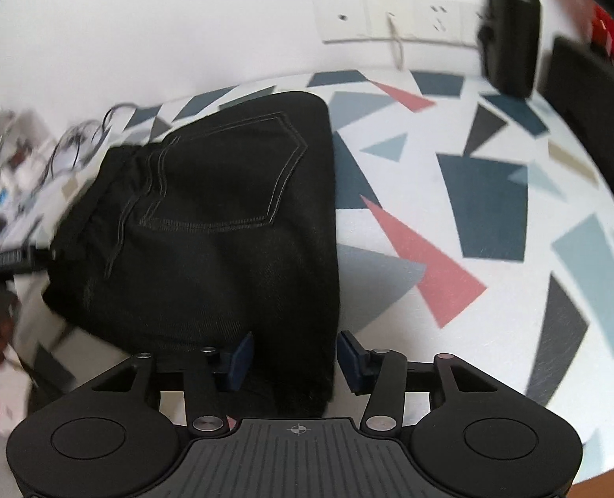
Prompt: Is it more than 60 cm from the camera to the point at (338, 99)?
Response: no

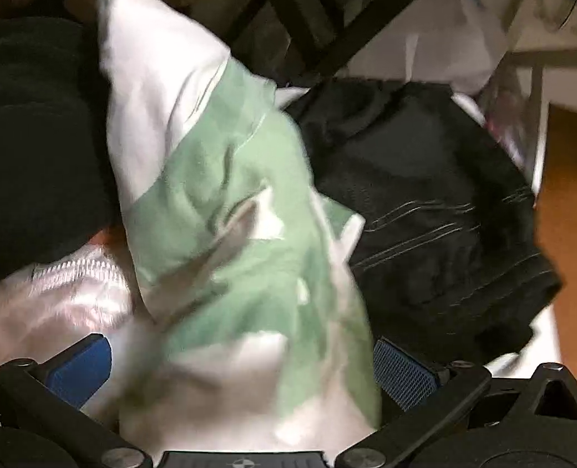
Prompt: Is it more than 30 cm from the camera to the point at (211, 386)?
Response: no

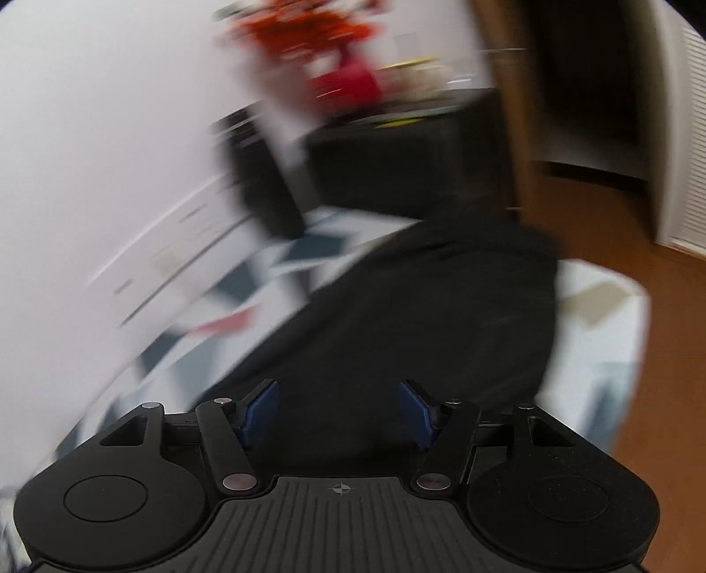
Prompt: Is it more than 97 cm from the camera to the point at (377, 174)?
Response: no

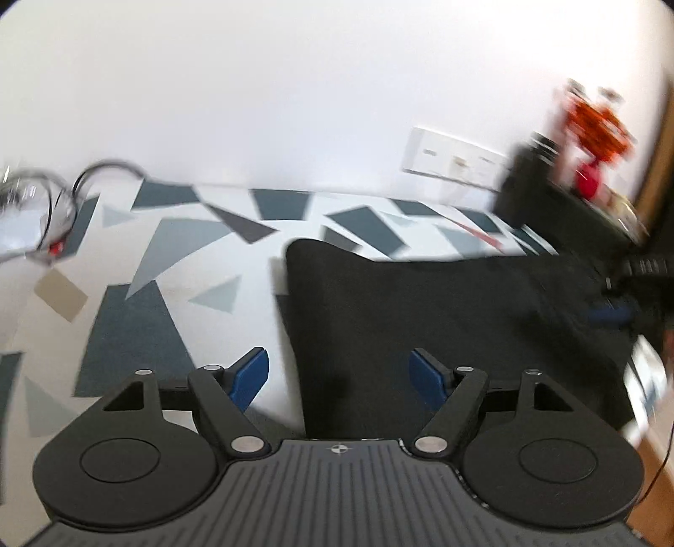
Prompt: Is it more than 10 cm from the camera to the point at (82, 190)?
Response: yes

